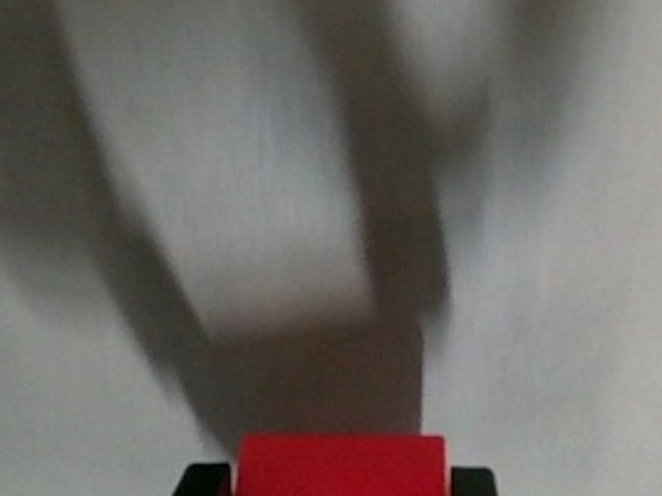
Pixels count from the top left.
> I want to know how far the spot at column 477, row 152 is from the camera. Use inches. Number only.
5.7
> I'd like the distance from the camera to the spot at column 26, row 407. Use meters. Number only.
0.175
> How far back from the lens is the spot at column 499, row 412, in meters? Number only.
0.190
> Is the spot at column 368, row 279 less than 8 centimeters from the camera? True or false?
False
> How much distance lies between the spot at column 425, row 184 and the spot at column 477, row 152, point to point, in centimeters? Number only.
1.0
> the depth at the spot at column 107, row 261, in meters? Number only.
0.155
